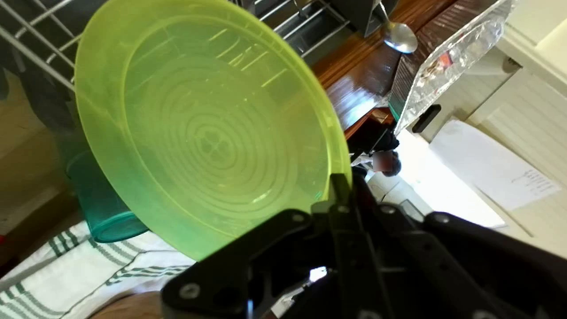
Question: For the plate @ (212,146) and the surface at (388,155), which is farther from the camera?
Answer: the surface at (388,155)

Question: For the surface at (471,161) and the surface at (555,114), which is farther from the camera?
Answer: the surface at (471,161)

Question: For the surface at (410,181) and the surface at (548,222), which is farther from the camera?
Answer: the surface at (410,181)

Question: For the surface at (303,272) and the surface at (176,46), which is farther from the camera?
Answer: the surface at (176,46)

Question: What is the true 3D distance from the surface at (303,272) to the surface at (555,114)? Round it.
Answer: roughly 8 feet

